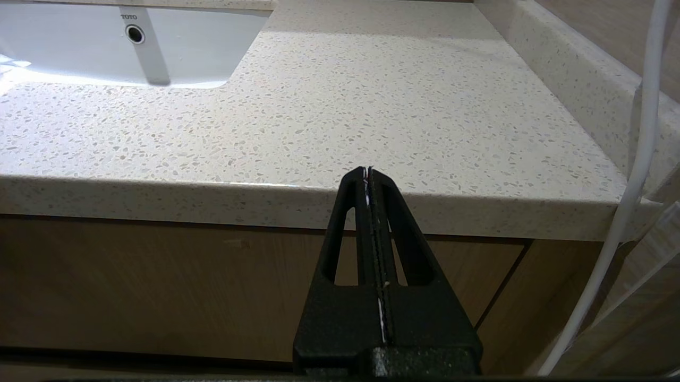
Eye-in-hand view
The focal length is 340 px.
In this photo, of the surface at x=594, y=202 and the surface at x=149, y=270, the more distant one is the surface at x=149, y=270.
The distance separating the surface at x=594, y=202 and the surface at x=610, y=250 is roughly 4.1 centimeters.
The distance between the lens and the surface at x=295, y=310 is 34.4 centimeters.
